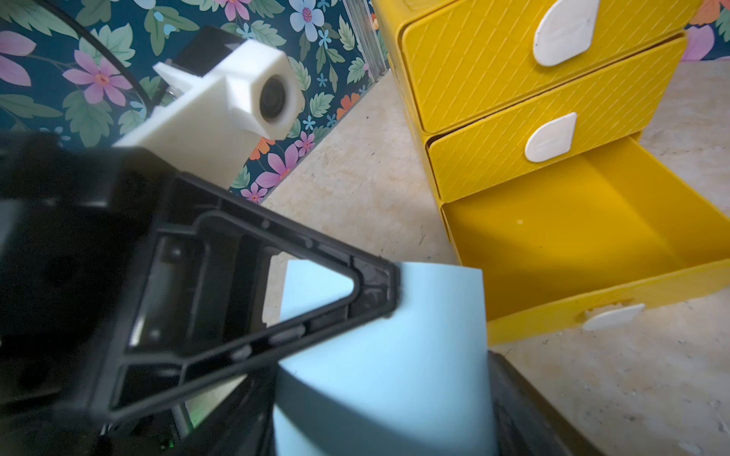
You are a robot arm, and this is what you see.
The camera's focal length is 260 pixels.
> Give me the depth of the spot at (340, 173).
about 468 millimetres
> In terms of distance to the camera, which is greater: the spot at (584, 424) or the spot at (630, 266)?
the spot at (630, 266)
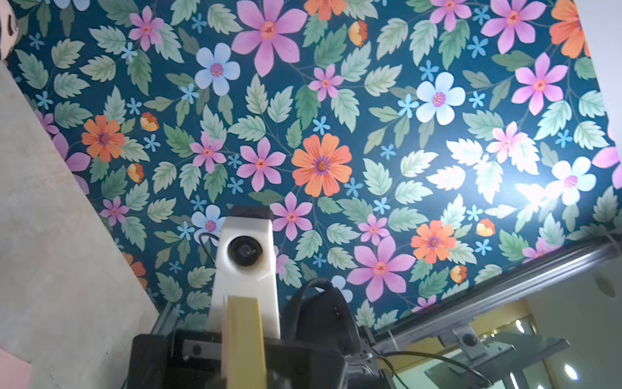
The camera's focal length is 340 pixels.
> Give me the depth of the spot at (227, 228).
about 190 millimetres
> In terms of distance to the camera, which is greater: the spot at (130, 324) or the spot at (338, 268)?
the spot at (338, 268)
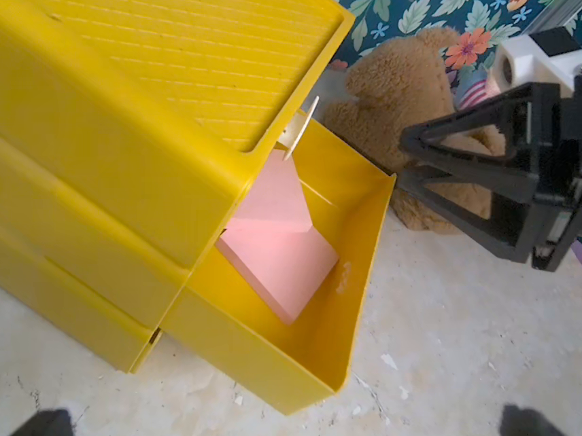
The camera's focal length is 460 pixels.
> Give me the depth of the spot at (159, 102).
about 181 millimetres
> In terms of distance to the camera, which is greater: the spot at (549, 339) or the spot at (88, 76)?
the spot at (549, 339)
